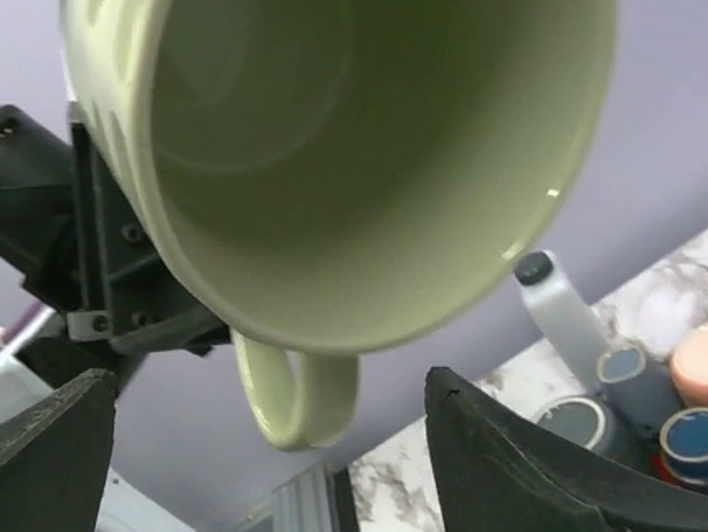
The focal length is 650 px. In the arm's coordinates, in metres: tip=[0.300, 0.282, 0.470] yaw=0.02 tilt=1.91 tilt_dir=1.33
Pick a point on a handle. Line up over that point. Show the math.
Handle: pixel (302, 408)
Where the gripper would land: (282, 397)
Gap right in the image ≈ 0.007 m
Gap up in the image ≈ -0.010 m
Image right, in the arm's axes = (cos(yaw), sin(yaw)) = (cos(0.02), sin(0.02)) = (1.000, 0.020)
Image up, in the arm's axes = (-sin(yaw), cos(yaw)) = (-0.020, 1.000)
Move = gap right × image right + gap up × image up = 0.007 × (1.000, 0.020) + (-0.010) × (-0.020, 1.000) = (0.007, -0.010) m
New position = tip + move = (0.300, 0.282) + (0.007, -0.010) = (0.307, 0.272) m
Distance to move = √(0.007² + (-0.010)²) = 0.012 m
Lined up to begin with (within 0.02 m)? 0.012 < 0.02, so yes
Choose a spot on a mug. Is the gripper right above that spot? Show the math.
Mug: pixel (340, 95)
Where the gripper would land: (282, 397)
Gap right in the image ≈ 0.048 m
Gap up in the image ≈ 0.060 m
Image right, in the arm's axes = (cos(yaw), sin(yaw)) = (cos(0.02), sin(0.02)) = (1.000, 0.020)
Image up, in the arm's axes = (-sin(yaw), cos(yaw)) = (-0.020, 1.000)
Move = gap right × image right + gap up × image up = 0.048 × (1.000, 0.020) + 0.060 × (-0.020, 1.000) = (0.047, 0.061) m
New position = tip + move = (0.300, 0.282) + (0.047, 0.061) = (0.347, 0.343) m
Distance to move = √(0.047² + 0.061²) = 0.077 m
Lined up (within 0.02 m)? 0.077 ≥ 0.02, so no
